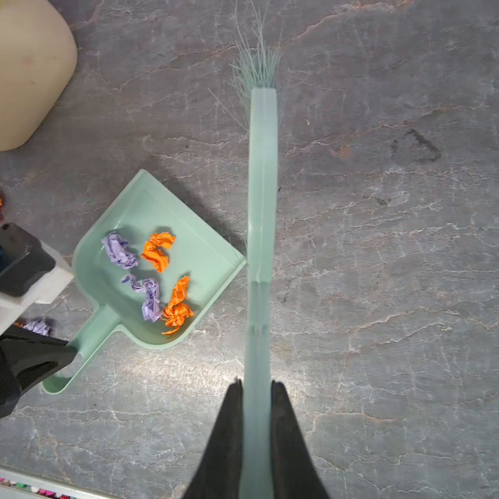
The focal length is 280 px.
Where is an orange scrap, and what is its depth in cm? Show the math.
Position in the image: (161, 240)
Edges: (152, 264), (163, 233)
Span in pixels = √((163 - 152)² + (264 - 233)²) = 33 px
Physical span ≈ 3.5 cm
Distance = focal length × physical span / span in pixels = 280 × 3.5 / 33 = 29.7 cm
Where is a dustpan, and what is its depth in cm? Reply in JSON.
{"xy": [147, 210], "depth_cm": 31.7}
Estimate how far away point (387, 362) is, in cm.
29.2
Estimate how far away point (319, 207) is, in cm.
30.5
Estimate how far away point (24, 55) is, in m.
0.286
